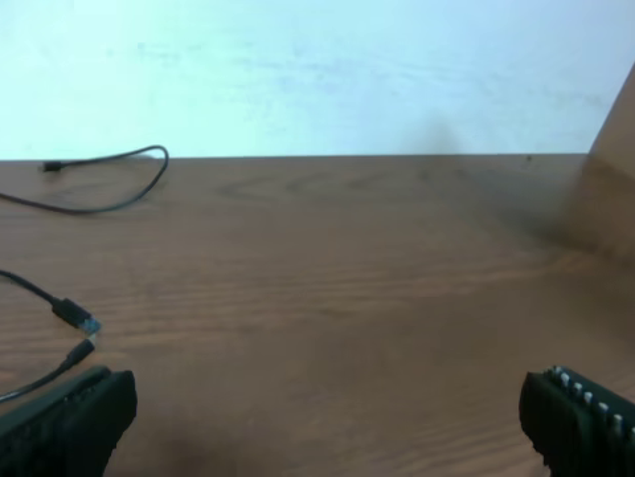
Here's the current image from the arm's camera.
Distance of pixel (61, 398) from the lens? 7.3 cm
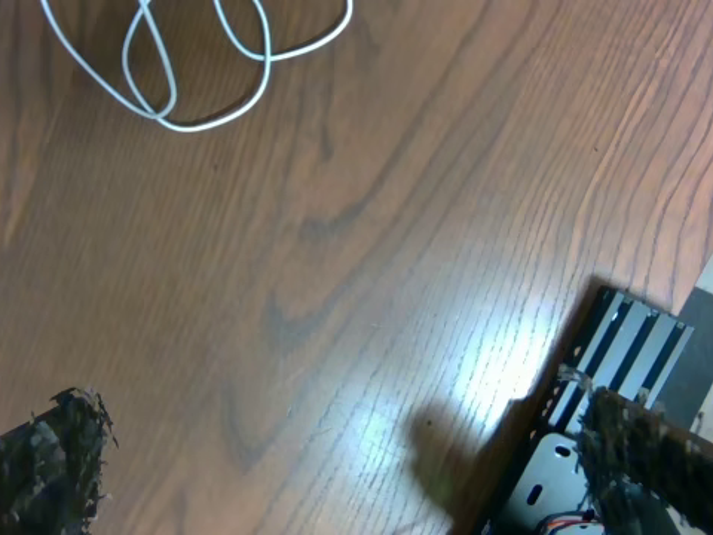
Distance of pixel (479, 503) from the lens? 35.9 cm
